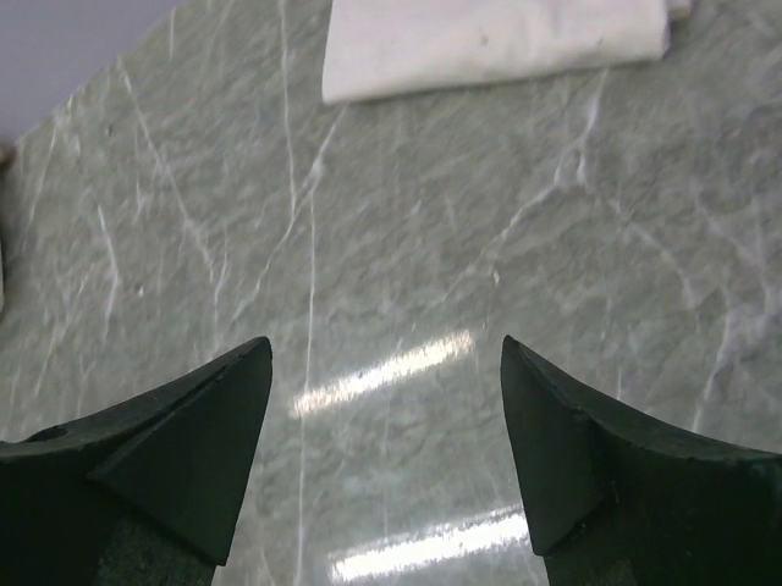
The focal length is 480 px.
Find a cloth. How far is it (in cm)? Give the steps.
Position in the image: (389, 48)
Edges: (326, 51), (665, 51)
Size in pixels = 665 - 326 = 339 px
Actual size ≈ 24.8 cm
Distance from the camera = focal length * actual size / size in pixels = 480 * 24.8 / 339 = 35.1 cm
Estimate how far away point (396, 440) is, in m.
0.357
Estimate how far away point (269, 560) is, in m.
0.388
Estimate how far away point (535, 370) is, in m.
0.114
